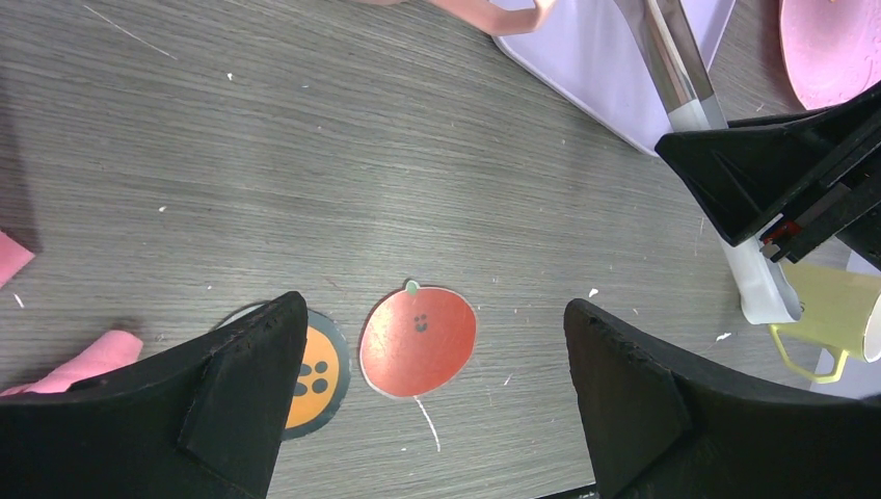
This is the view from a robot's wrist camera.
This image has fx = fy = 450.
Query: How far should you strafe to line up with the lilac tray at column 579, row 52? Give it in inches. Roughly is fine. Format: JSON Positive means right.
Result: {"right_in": 4}
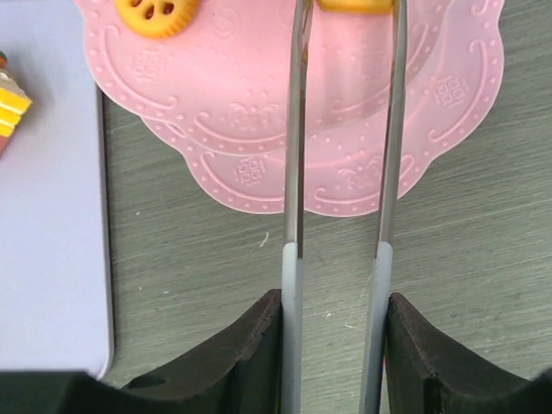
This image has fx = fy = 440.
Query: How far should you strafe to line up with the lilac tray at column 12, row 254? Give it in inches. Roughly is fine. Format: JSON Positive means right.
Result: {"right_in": -10}
